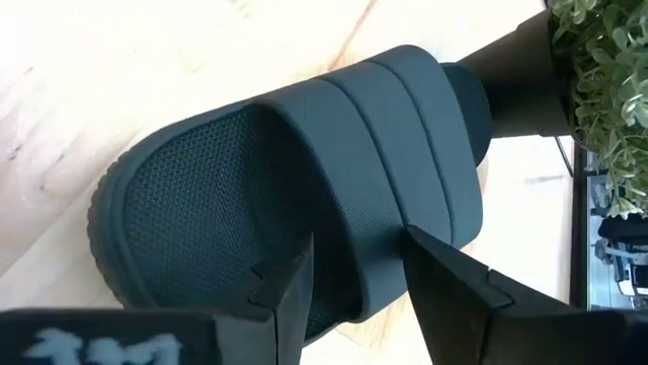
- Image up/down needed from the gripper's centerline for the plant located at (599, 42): up
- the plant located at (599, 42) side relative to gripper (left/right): right
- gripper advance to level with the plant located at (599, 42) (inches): 4
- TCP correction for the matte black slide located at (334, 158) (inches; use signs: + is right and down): [0, -1]
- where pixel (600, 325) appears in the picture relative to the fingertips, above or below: below
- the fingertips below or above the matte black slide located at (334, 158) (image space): below
